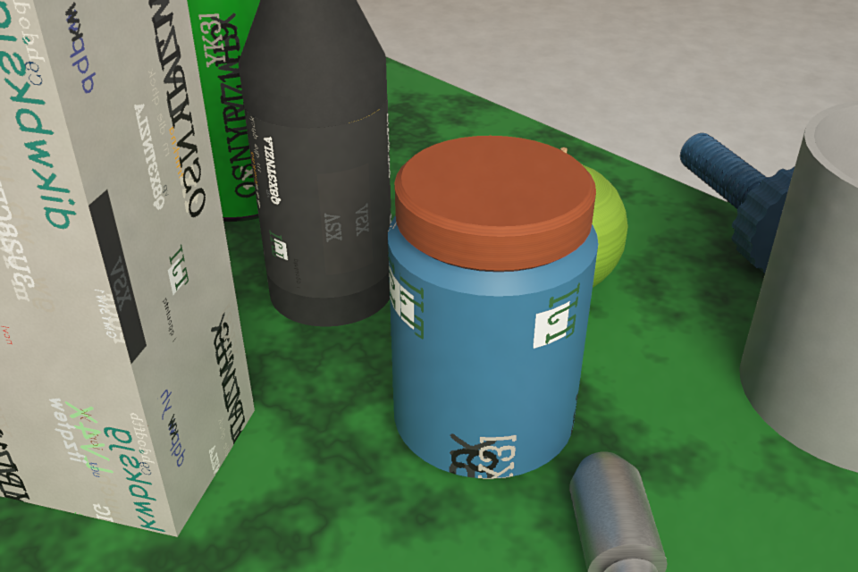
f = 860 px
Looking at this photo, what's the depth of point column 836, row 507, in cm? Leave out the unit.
28.1

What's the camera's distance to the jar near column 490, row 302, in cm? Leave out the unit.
24.1

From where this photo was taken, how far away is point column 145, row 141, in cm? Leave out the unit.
21.9

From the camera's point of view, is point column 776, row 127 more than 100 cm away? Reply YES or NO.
YES

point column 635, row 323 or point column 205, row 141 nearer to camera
point column 205, row 141

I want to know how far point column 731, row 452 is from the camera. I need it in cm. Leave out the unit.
30.0

